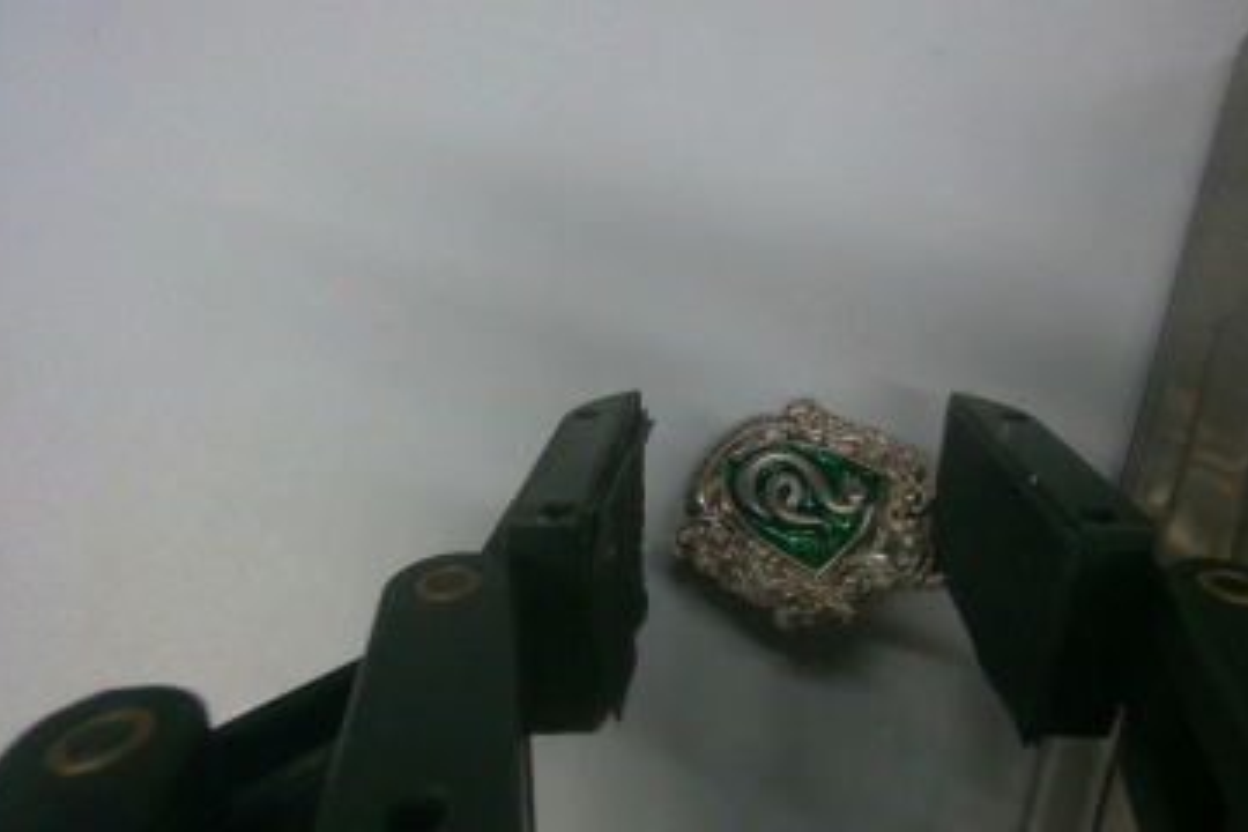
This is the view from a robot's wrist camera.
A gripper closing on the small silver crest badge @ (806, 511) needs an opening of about 3.8 centimeters.
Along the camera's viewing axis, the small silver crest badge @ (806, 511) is 11.6 centimeters out.
